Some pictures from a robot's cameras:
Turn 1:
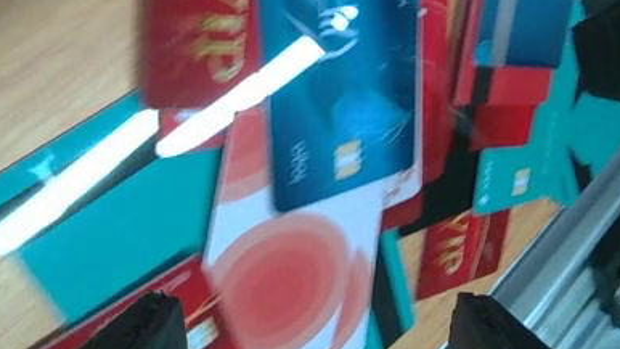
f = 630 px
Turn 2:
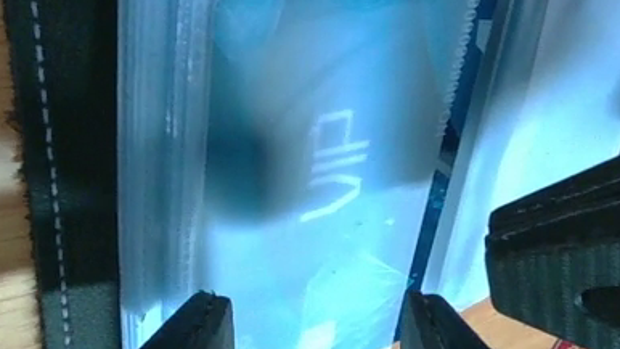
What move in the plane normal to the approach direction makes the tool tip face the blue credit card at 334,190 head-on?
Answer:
right: 0.3 centimetres; up: 1.1 centimetres
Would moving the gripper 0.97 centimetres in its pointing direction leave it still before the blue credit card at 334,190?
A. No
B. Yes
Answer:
B.
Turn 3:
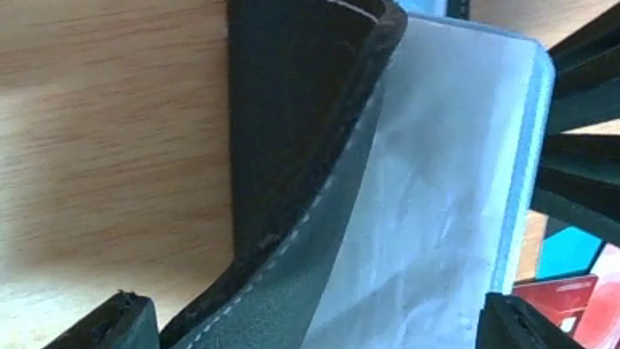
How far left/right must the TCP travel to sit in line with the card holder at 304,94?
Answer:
left: 0.3 centimetres
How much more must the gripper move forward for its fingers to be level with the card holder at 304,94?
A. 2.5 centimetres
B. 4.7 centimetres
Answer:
B.
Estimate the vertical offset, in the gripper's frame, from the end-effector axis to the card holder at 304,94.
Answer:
up: 1.7 centimetres
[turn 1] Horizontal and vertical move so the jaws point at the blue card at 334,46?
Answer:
right: 0.4 centimetres; up: 1.0 centimetres
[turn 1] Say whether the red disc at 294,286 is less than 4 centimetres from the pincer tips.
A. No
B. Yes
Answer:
A.
